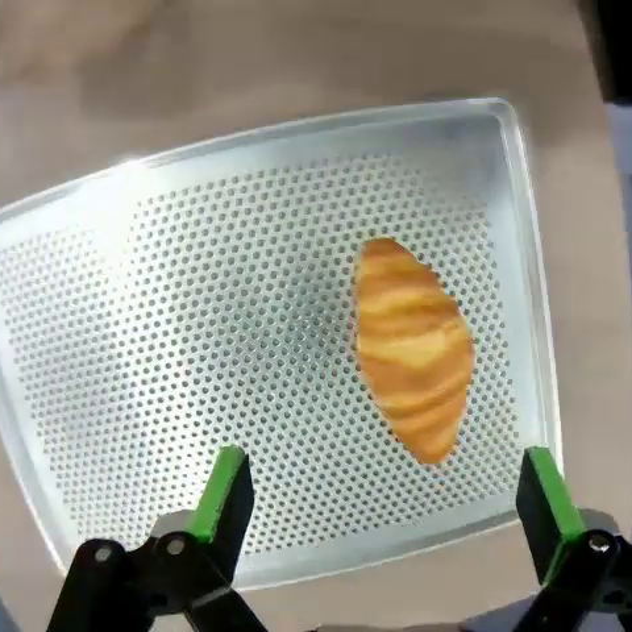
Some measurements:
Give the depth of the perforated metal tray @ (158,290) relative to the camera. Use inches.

approximately 11.0 inches

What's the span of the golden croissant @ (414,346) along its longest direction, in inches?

approximately 4.9 inches

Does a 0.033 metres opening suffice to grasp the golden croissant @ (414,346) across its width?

no

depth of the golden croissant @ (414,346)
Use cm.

approximately 26.0 centimetres

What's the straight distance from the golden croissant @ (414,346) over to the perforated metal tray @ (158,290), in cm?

approximately 16.5 centimetres

